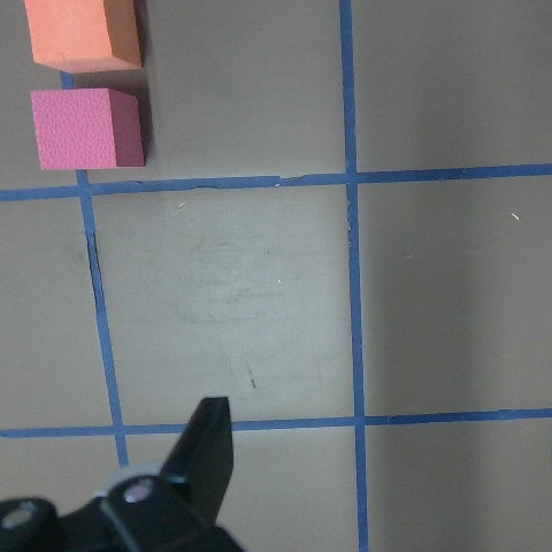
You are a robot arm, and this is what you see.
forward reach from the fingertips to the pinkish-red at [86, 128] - 28cm
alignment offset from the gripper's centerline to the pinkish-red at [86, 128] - 22cm to the left; 10cm up
